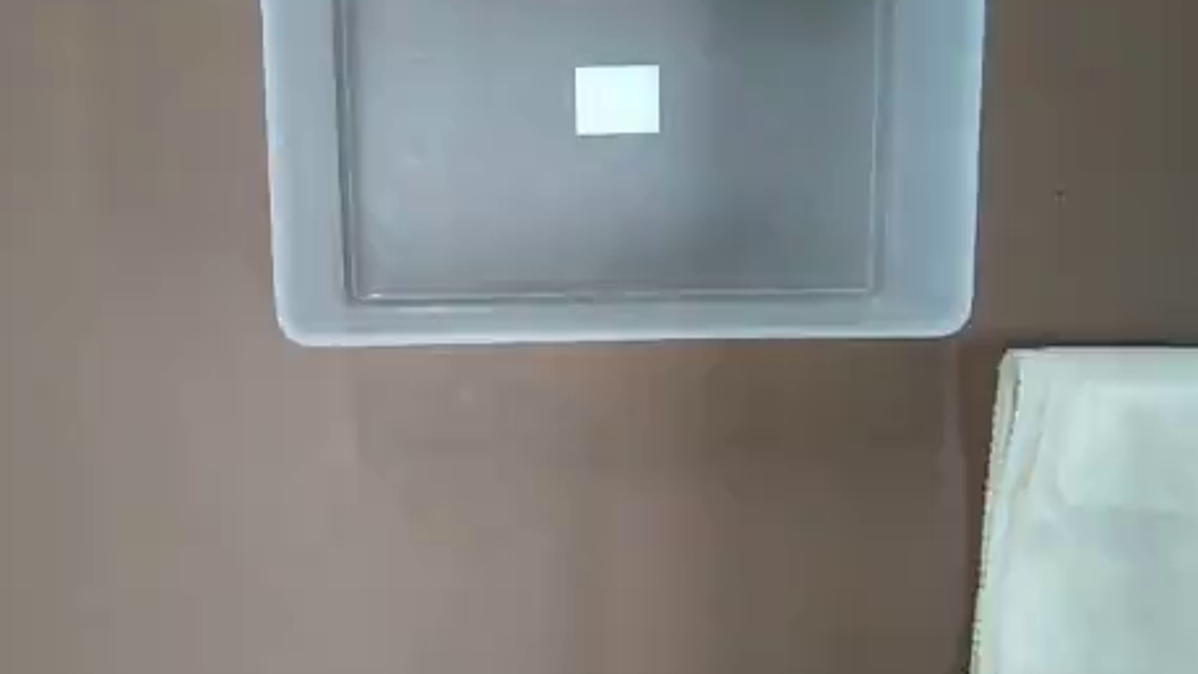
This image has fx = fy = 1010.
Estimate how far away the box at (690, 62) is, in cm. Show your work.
Physical size ≈ 32.5 cm
Opposite edges: (265, 70), (983, 58)
Size in pixels = √((983 - 265)² + (70 - 58)²) = 718 px
Distance from the camera = focal length × physical size / size in pixels = 1010 × 32.5 / 718 = 45.7 cm
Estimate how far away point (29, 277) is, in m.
0.57
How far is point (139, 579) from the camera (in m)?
0.59
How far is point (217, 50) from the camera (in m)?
0.55
